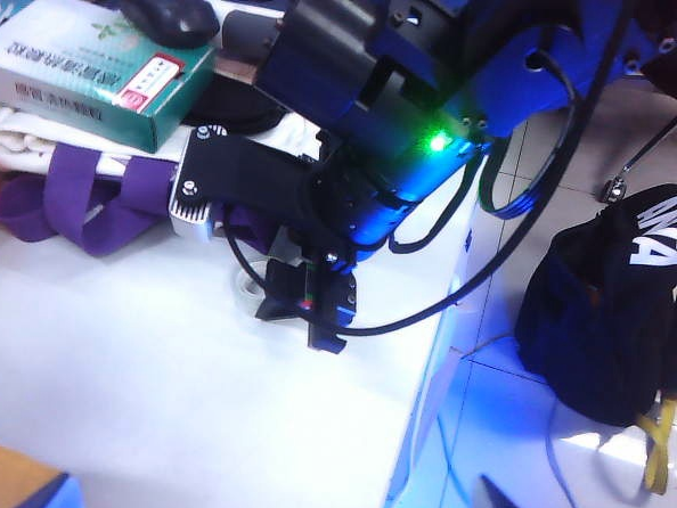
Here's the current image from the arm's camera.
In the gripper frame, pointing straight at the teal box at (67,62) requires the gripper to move up.
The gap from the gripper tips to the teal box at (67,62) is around 393 millimeters.
